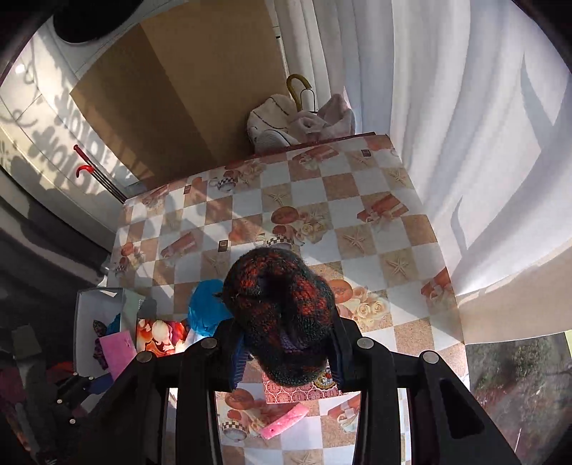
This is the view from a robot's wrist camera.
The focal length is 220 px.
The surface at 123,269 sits 452 mm from the camera.
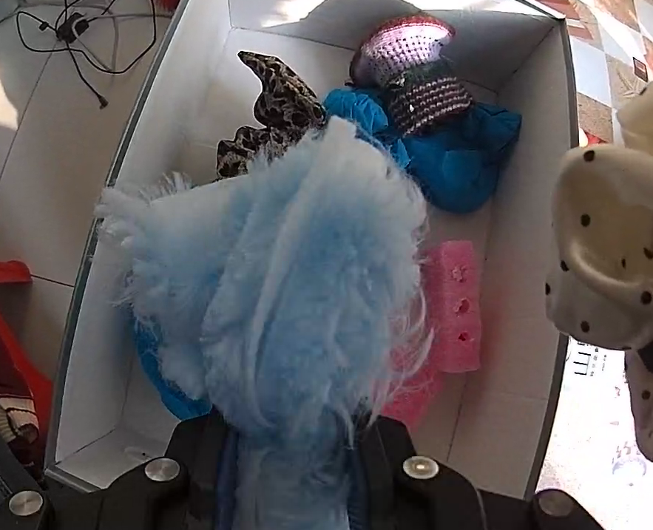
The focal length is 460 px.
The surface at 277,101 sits 219 mm from the camera.
